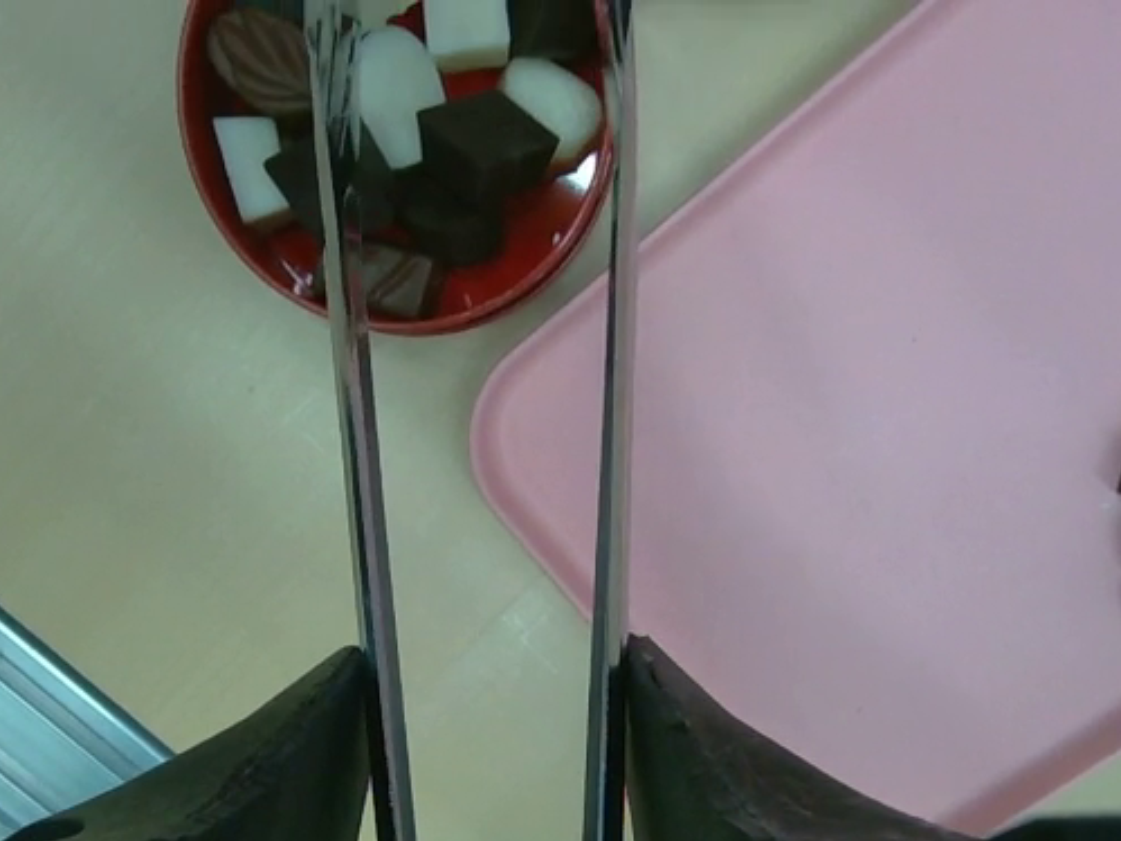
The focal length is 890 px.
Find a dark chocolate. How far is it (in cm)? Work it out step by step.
Position in the image: (486, 147)
Edge pixels: (434, 107), (532, 186)
Size in the image = √((532 − 434)² + (186 − 107)²) = 126 px
Actual size ≈ 3.2 cm
Distance from the camera = focal length × actual size / size in the image = 890 × 3.2 / 126 = 22.6 cm
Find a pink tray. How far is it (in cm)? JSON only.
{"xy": [919, 315], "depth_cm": 25.9}
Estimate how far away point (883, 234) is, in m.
0.254
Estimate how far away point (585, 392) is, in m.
0.268
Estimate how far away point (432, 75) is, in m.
0.230
